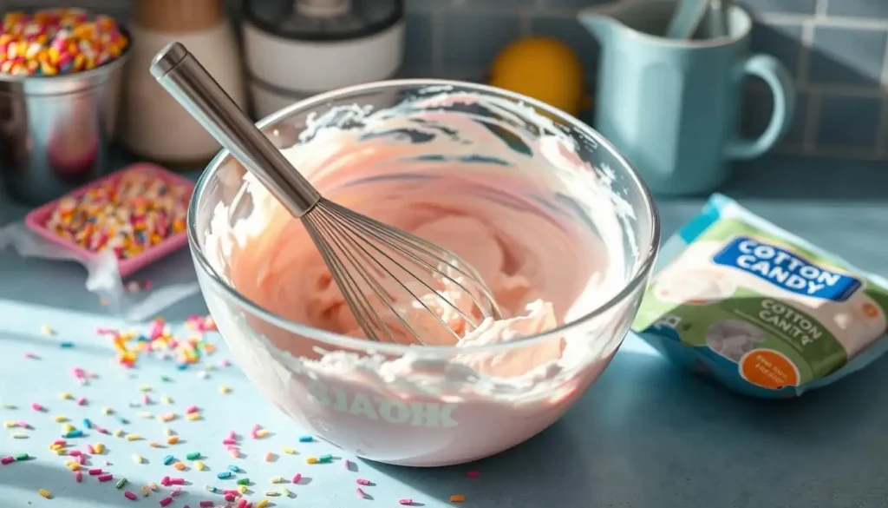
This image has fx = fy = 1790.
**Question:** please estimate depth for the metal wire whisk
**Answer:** Approximately 954 mm.

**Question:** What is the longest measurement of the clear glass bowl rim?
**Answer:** Roughly 236 mm at its longest.

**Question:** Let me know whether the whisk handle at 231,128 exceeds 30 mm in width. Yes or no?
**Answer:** No.

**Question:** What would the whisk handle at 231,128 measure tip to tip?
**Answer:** Around 106 mm long.

